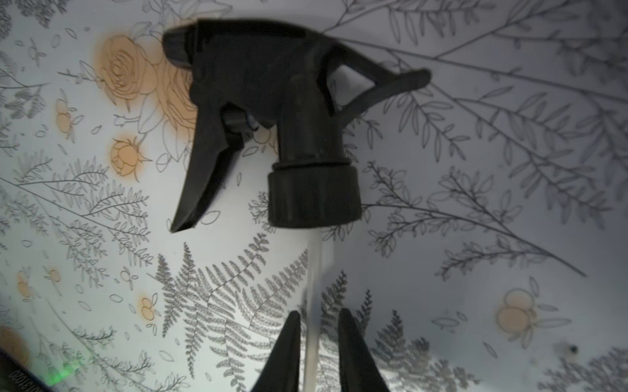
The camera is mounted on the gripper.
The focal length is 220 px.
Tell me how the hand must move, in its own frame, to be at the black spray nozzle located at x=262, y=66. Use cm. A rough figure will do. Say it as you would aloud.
Two centimetres left, nine centimetres up, two centimetres forward

